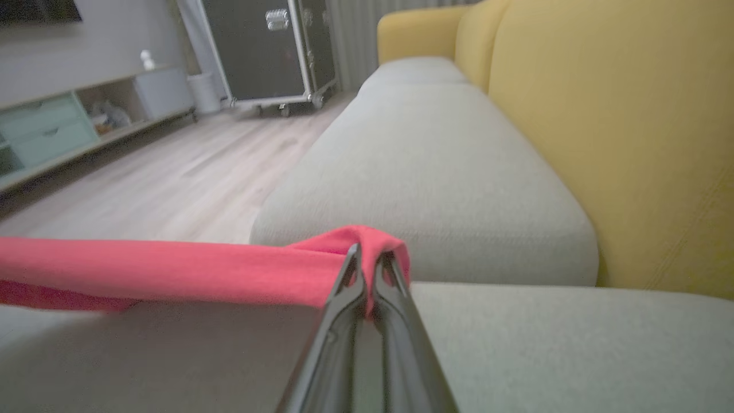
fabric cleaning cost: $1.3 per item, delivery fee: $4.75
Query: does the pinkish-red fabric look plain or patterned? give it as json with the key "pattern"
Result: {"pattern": "plain"}
Query: what's the real distance point (x=450, y=247) to the grey cushions near (x=424, y=167)
Result: Best guess: 17.9 cm.
Query: Between point (x=156, y=89) and point (x=439, y=324), what's closest to the camera?
Result: Point (x=439, y=324), by the look of it.
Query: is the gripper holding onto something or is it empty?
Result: holding something
Query: what depth is the grey cushions near (x=424, y=167) at
Result: Roughly 52.2 cm from the viewpoint.
Query: Given 35 cm, is point (x=532, y=101) nearer the camera than that?
Result: no
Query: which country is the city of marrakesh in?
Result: marrakesh is in morocco.
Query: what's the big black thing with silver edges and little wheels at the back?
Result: a flight case
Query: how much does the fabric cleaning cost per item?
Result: the fabric cleaning costs $1.3 per item.
